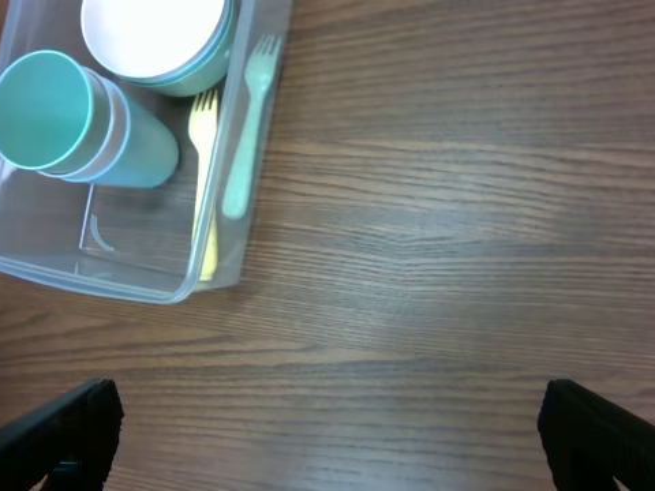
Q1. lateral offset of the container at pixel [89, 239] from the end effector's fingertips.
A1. Left 8.4 inches.

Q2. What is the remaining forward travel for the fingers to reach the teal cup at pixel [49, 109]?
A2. About 9.6 inches.

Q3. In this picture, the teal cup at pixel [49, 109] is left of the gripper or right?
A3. Left.

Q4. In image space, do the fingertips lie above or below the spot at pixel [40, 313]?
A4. Below.

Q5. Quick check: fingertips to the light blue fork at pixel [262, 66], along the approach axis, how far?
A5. About 10.6 inches.

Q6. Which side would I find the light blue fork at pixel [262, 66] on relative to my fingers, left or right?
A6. Left.

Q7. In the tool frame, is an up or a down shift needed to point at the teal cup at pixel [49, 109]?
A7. Up.

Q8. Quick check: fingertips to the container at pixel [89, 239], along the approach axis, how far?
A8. About 11.4 inches.

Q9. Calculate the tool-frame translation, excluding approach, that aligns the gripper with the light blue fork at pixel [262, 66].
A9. Left 1.8 inches, then up 2.2 inches.

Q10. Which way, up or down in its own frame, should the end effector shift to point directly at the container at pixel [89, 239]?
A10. Down.

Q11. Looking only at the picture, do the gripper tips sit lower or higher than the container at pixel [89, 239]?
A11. Lower.

